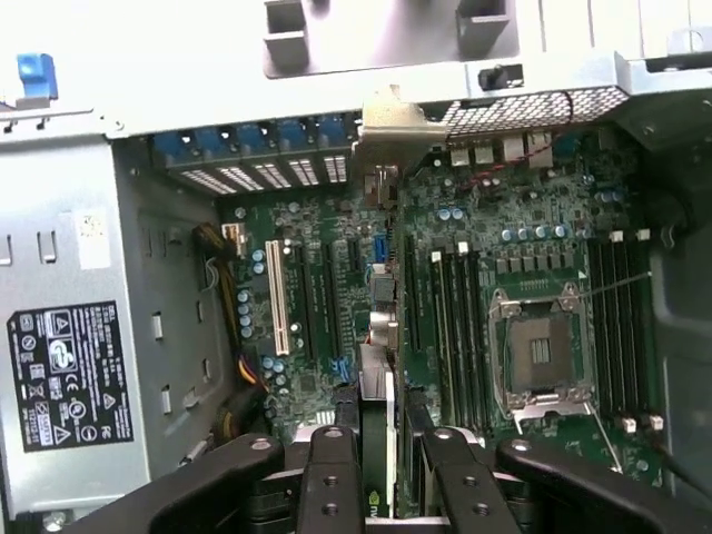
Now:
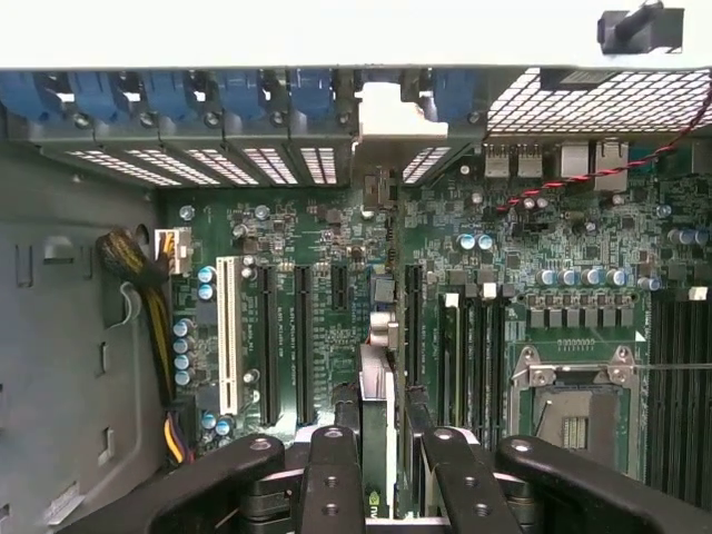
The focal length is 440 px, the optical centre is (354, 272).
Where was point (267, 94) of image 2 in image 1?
[303, 126]
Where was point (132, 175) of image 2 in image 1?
[209, 186]
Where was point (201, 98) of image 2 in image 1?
[265, 132]
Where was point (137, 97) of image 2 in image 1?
[227, 135]
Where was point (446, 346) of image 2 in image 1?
[436, 291]
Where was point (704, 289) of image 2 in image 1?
[621, 232]
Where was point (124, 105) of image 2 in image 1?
[222, 140]
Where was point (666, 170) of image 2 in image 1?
[588, 149]
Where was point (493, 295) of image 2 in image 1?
[466, 250]
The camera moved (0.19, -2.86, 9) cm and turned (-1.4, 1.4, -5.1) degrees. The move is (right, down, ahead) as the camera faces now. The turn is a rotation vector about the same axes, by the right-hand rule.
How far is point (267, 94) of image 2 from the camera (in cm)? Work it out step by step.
In image 1: (303, 126)
Lens distortion: small
With the camera's turn undone = (303, 126) rotated by (1.4, -1.4, 5.1) degrees = (305, 109)
Disparity in x = 305 - 267 = 38 px
Pixels from centre = 305 - 354 = -49 px
Depth = (focal length * move right - pixels from centre * move ahead) / disparity = (440 * 0.19 - (-49) * 9) / 38 = (83.6 - (-441)) / 38 = 524.6 / 38 = 13.8 cm
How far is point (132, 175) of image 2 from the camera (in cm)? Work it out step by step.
In image 1: (209, 186)
Lens distortion: small
With the camera's turn undone = (209, 186) rotated by (1.4, -1.4, 5.1) degrees = (205, 161)
Disparity in x = 205 - 132 = 73 px
Pixels from centre = 205 - 354 = -149 px
Depth = (focal length * move right - pixels from centre * move ahead) / disparity = (440 * 0.19 - (-149) * 9) / 73 = (83.6 - (-1341)) / 73 = 1424.6 / 73 = 19.5 cm
